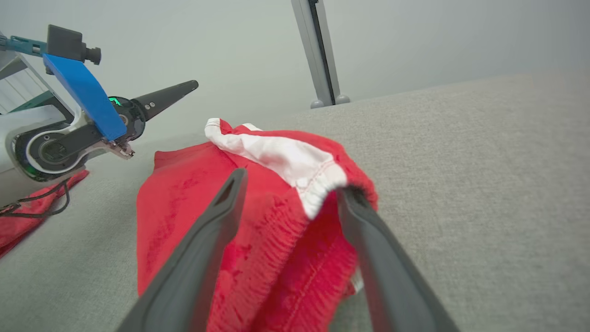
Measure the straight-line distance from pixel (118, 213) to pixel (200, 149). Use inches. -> About 5.3 inches
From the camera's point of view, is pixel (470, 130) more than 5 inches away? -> Yes
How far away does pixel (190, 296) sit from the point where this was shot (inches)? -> About 2.2 inches
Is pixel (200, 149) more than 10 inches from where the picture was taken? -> Yes
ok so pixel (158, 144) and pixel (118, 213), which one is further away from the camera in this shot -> Pixel (158, 144)
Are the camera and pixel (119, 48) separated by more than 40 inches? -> No
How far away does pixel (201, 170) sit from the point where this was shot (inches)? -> About 11.4 inches
